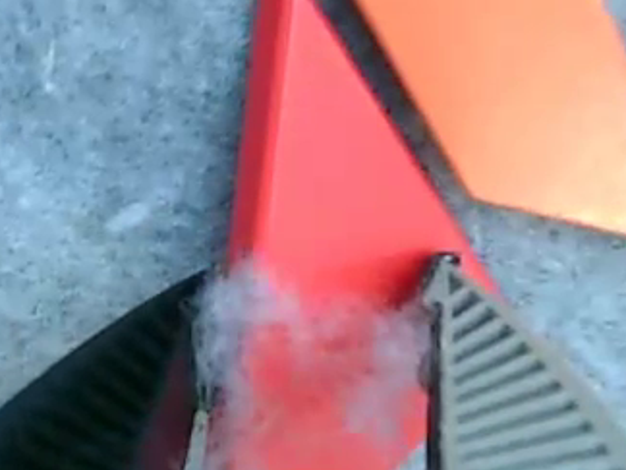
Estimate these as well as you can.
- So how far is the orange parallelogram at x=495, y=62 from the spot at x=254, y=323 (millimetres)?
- roughly 45 millimetres
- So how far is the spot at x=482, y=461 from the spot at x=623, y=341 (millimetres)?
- roughly 51 millimetres
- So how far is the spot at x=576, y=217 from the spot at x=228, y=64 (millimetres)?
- roughly 50 millimetres
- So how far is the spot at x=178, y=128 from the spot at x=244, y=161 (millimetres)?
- roughly 10 millimetres
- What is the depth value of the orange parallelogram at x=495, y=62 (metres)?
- roughly 0.106 metres
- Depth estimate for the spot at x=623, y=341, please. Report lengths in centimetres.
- roughly 13.3 centimetres
